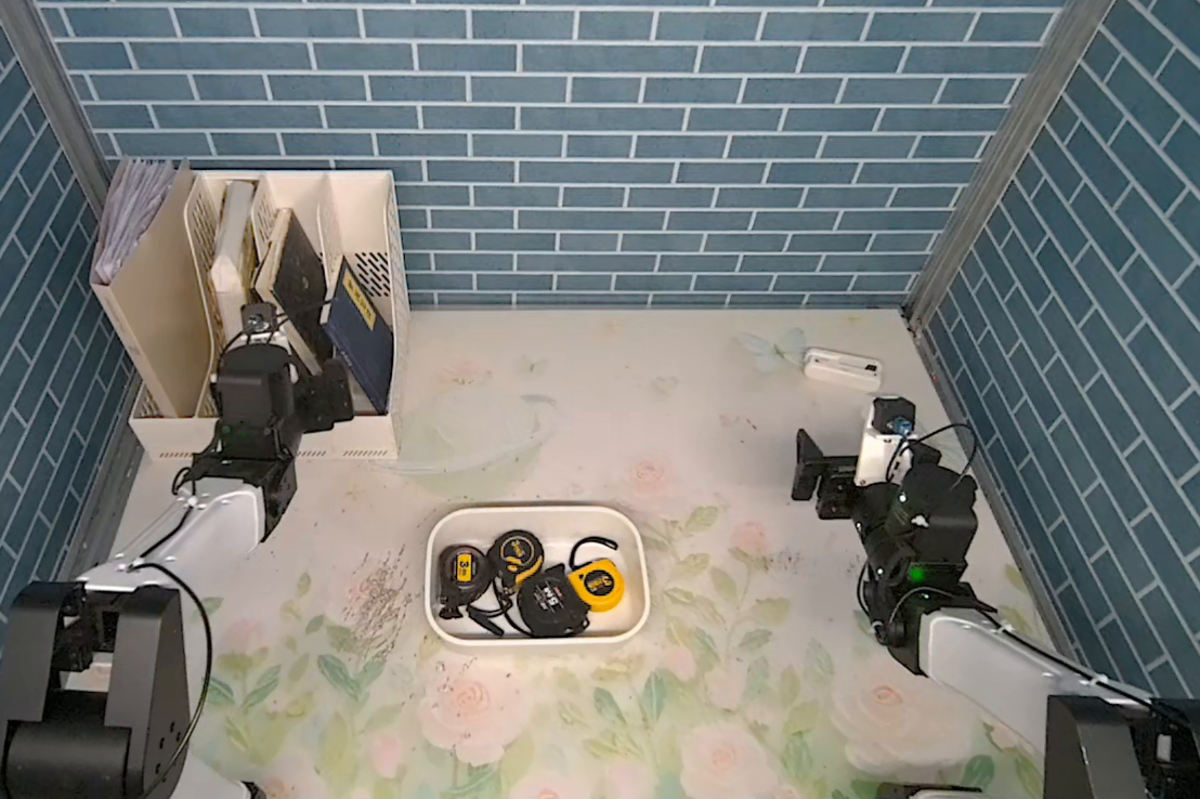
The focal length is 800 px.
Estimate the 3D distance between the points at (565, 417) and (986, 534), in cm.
55.0
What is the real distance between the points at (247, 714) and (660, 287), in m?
0.82
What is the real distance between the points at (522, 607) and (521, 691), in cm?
8.8
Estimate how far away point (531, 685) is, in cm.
87.5
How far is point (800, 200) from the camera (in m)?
1.12
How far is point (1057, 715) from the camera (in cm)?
46.3
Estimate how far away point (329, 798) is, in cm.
80.1
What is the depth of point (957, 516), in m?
0.66
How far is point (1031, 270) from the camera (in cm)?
101.7
